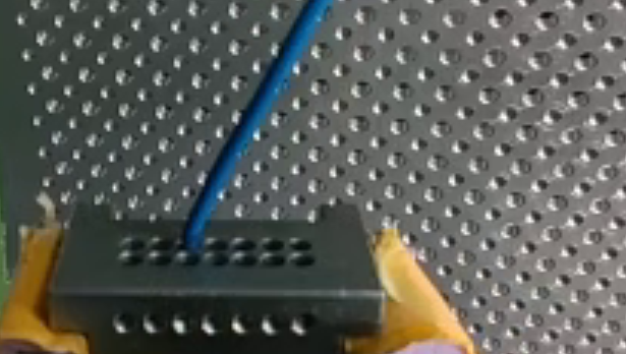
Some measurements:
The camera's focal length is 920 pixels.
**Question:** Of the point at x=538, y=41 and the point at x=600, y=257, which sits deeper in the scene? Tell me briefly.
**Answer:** The point at x=600, y=257 lies farther out.

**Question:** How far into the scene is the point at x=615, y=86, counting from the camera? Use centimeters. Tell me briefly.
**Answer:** About 44.7 cm from the camera.

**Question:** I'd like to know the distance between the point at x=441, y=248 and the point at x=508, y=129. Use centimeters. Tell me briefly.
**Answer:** It's about 8.1 cm.

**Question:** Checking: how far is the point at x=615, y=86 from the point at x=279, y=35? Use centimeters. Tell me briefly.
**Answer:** They're about 15.8 cm apart.

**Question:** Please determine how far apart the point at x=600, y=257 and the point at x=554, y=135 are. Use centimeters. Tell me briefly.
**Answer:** Around 8.0 cm.

